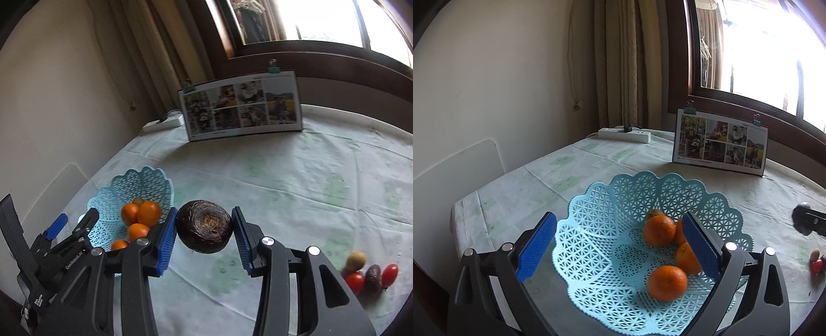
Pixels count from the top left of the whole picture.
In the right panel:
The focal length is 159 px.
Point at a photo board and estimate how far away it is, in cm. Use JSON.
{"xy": [720, 143], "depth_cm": 35.3}
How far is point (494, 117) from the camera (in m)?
0.492
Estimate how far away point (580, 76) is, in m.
0.758
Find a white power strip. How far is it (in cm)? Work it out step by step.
Position in the image: (624, 134)
Edge pixels: (597, 133), (650, 137)
Apparent span = sqrt((650 - 597)^2 + (137 - 133)^2) = 53 px
Physical span: about 19.4 cm
Distance from the camera = focal length * physical span / apparent span = 159 * 19.4 / 53 = 58.2 cm
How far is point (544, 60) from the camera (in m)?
0.571
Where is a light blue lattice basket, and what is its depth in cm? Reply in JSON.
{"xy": [593, 214], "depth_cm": 20.4}
